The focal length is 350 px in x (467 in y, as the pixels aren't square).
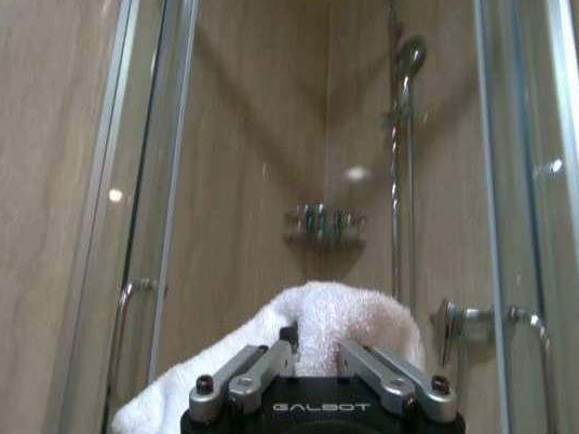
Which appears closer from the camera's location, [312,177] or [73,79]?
[73,79]

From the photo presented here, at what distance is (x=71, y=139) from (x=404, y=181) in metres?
0.948

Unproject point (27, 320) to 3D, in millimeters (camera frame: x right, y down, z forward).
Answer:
(-577, 171, 783)

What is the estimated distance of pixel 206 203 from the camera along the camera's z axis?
1.109 metres

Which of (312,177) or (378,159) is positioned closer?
(378,159)

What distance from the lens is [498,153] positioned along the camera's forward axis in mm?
525

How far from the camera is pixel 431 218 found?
104.4 cm

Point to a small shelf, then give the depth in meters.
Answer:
(323,226), 1.277 meters

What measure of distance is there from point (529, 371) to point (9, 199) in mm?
1017

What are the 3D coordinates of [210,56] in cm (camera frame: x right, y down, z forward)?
(-26.2, -40.4, 119.2)

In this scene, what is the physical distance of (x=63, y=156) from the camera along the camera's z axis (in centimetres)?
87.1

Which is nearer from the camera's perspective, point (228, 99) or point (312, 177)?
point (228, 99)

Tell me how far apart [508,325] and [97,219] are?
855 mm

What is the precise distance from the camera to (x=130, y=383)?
0.503 m

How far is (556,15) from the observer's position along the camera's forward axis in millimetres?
843

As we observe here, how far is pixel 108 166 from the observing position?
0.891 metres

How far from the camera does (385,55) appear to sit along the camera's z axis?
1330 millimetres

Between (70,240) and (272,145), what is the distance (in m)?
0.693

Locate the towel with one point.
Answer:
[321, 317]
